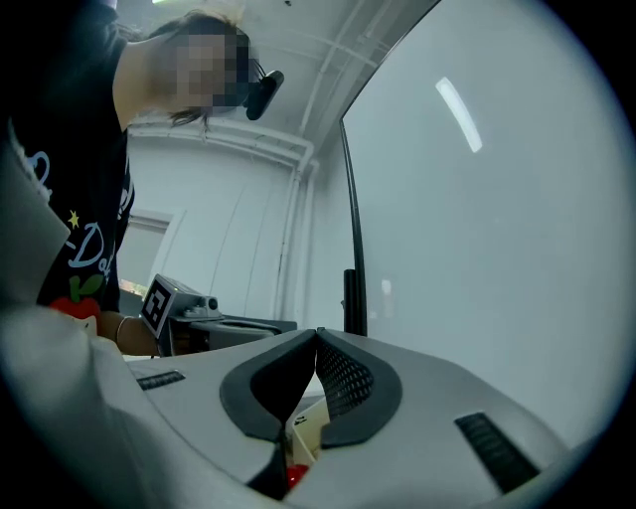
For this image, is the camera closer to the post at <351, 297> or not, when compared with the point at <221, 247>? yes
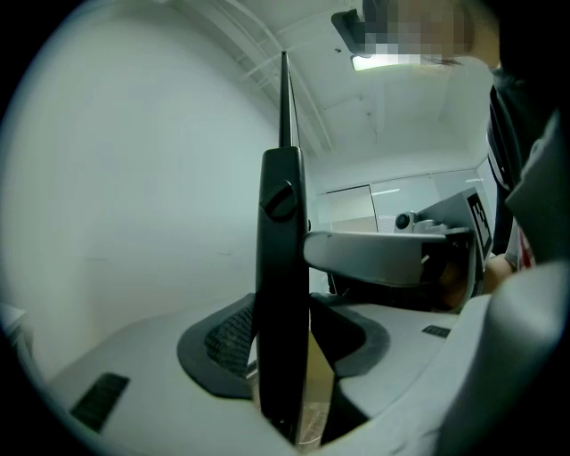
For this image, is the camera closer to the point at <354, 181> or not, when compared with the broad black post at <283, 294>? no
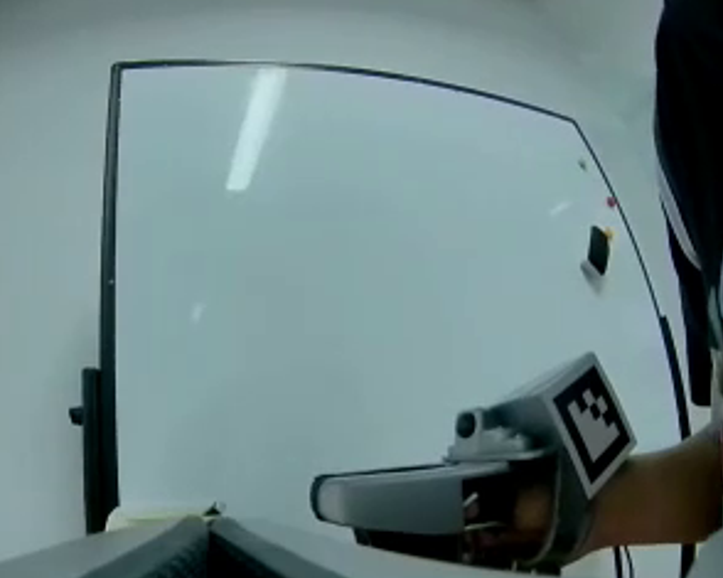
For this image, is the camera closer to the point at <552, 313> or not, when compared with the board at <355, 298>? no
